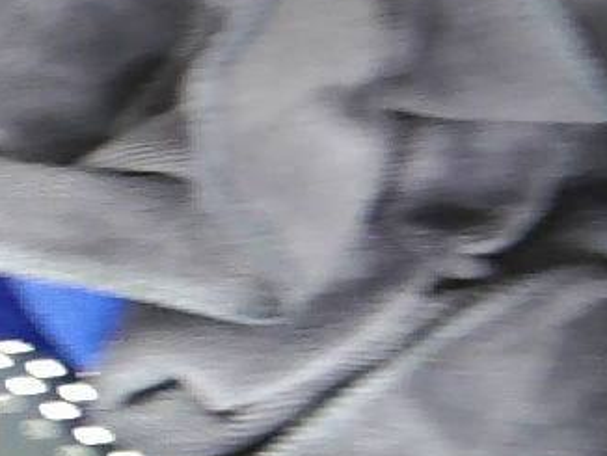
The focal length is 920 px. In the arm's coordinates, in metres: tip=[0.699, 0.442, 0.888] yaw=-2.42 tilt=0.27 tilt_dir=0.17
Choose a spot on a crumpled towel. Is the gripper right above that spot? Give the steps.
Crumpled towel: pixel (371, 107)
Going straight down, the gripper lands at: (442, 183)
Offset right in the picture ≈ -0.014 m
Offset up in the picture ≈ 0.022 m
Picture right, in the arm's axes = (cos(yaw), sin(yaw)) = (cos(-2.42), sin(-2.42)) = (-0.751, -0.661)
Picture up, in the arm's axes = (-sin(yaw), cos(yaw)) = (0.661, -0.751)
Move = offset right × picture right + offset up × picture up = -0.014 × (-0.751, -0.661) + 0.022 × (0.661, -0.751) = (0.025, -0.007) m
New position = tip + move = (0.699, 0.442) + (0.025, -0.007) = (0.724, 0.435) m
Length of the move = √(0.025² + (-0.007)²) = 0.026 m
Lined up (within 0.02 m)? 0.026 ≥ 0.02, so no
